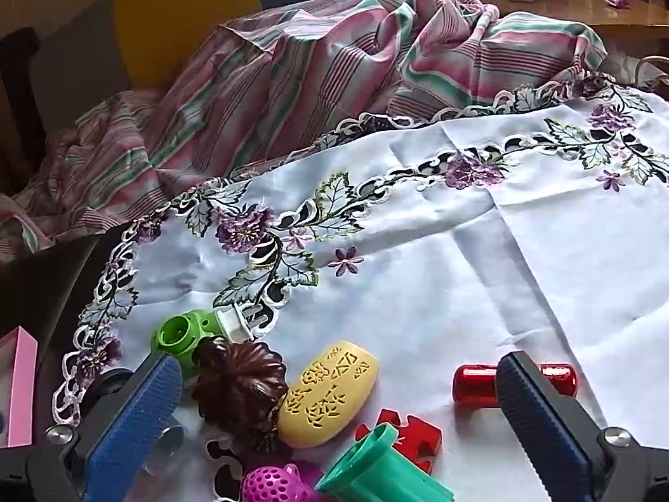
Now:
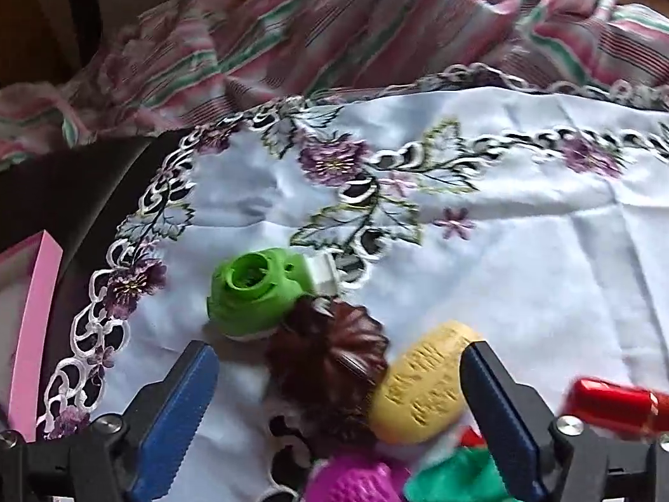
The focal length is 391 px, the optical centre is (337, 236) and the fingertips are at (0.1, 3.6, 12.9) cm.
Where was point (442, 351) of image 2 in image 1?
[328, 366]
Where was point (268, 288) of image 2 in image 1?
[189, 341]
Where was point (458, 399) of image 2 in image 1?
[349, 403]
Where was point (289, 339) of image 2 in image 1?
[206, 377]
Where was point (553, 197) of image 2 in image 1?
[433, 217]
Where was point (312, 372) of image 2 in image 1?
[226, 399]
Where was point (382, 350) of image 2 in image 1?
[281, 374]
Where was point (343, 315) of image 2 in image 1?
[248, 351]
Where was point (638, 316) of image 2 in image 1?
[526, 302]
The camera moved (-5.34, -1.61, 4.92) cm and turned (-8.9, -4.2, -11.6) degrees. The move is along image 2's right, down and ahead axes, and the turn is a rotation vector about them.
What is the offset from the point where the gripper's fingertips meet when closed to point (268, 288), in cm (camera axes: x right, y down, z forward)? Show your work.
Match in image 1: (189, 341)
Lens distortion: too large to triangulate
Estimated depth ≈ 21.5 cm
Right of the camera = (x - centre x) · depth / focal length = (268 - 337) · 21.5 / 391 = -3.8 cm
Down from the camera = (y - centre y) · depth / focal length = (288 - 236) · 21.5 / 391 = 2.9 cm
From the fingertips = (right, down, depth) - fingertips = (-3.8, 2.9, 21.5) - (0.1, 3.6, 12.9) = (-3.9, -0.7, 8.6) cm
Between the fingers? no
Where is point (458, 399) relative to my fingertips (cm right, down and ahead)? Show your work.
Match in image 1: (349, 403)
Lens distortion: too large to triangulate
Estimated depth ≈ 17.2 cm
Right of the camera ≈ 5.9 cm
Down from the camera ≈ 7.9 cm
From the fingertips = (right, down, depth) - fingertips = (5.9, 7.9, 17.2) - (0.1, 3.6, 12.9) = (5.8, 4.3, 4.3) cm
Between the fingers? no
